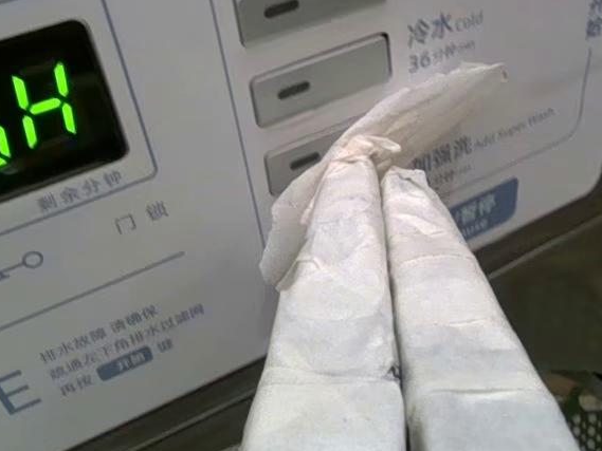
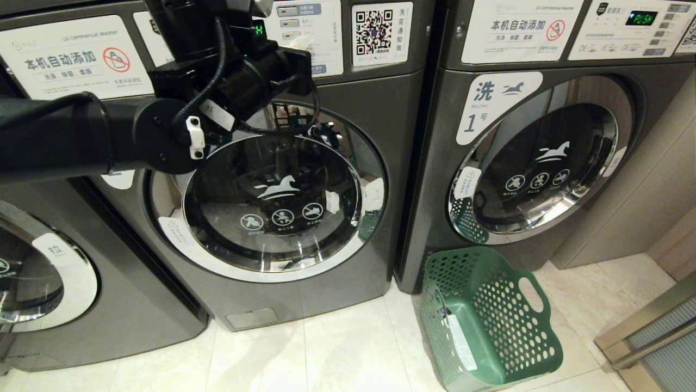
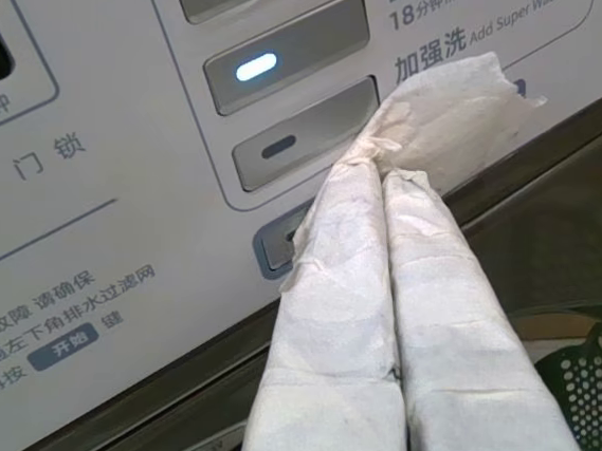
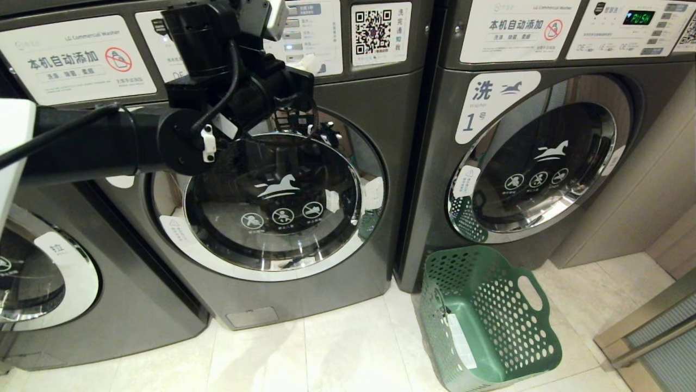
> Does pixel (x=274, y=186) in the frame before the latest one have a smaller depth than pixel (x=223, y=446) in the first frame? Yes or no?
yes
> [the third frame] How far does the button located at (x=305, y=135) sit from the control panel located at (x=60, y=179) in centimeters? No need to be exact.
4
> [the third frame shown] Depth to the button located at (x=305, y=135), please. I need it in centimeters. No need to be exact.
11
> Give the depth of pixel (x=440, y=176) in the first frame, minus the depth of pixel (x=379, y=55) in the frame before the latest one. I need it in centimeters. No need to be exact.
4
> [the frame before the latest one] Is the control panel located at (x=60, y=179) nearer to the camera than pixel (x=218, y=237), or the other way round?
control panel located at (x=60, y=179)
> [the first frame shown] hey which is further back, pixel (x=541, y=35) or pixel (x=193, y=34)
pixel (x=541, y=35)
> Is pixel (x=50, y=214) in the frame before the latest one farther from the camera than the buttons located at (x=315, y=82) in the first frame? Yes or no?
no
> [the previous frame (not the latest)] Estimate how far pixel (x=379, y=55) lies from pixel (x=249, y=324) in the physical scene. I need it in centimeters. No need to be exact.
6
